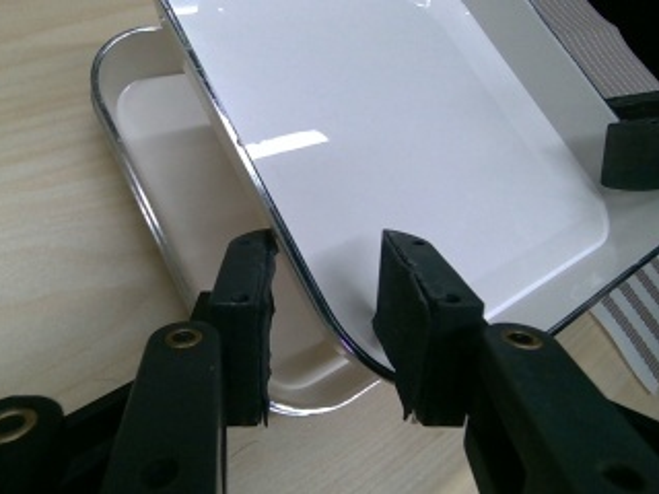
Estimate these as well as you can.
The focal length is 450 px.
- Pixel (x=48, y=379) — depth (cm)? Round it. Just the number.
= 12
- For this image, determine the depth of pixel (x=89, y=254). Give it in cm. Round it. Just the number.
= 14
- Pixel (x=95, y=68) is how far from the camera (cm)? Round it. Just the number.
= 14
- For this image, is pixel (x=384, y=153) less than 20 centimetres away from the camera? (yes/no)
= Yes
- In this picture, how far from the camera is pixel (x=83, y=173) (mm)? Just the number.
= 154
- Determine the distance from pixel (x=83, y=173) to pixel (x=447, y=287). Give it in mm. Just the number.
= 137
